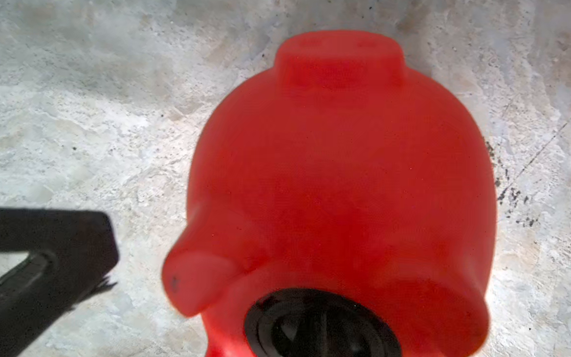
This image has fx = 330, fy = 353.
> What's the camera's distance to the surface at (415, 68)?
15.3 centimeters
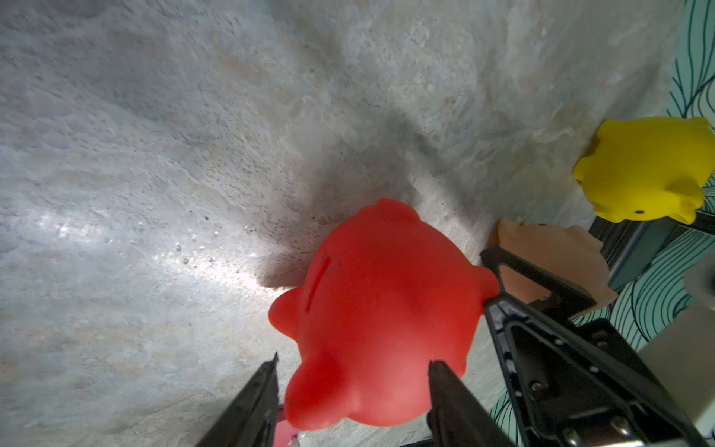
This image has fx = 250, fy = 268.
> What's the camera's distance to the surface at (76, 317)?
12.7 centimeters
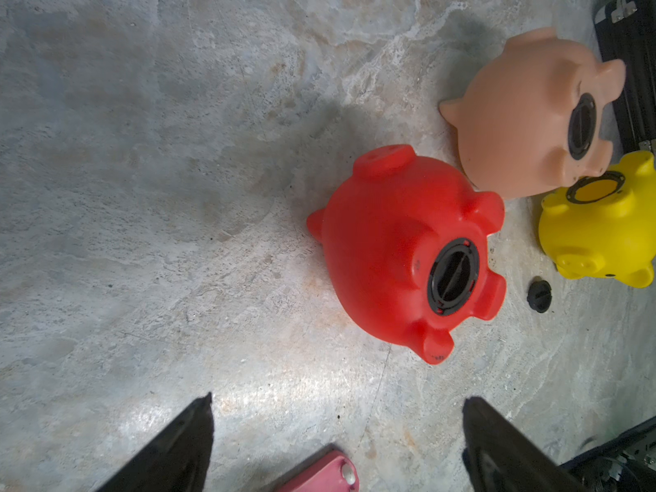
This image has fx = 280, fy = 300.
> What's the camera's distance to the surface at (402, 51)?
25.1 centimeters
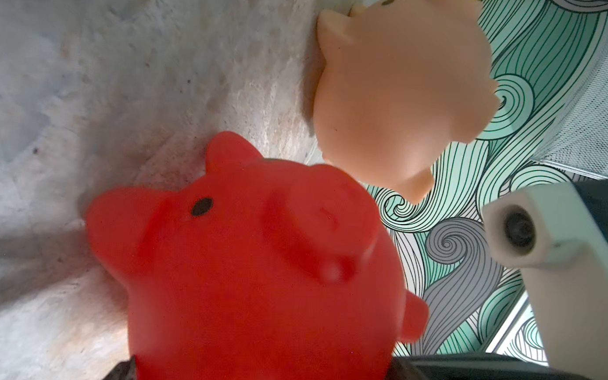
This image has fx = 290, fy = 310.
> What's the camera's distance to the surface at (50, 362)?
9.2 centimeters
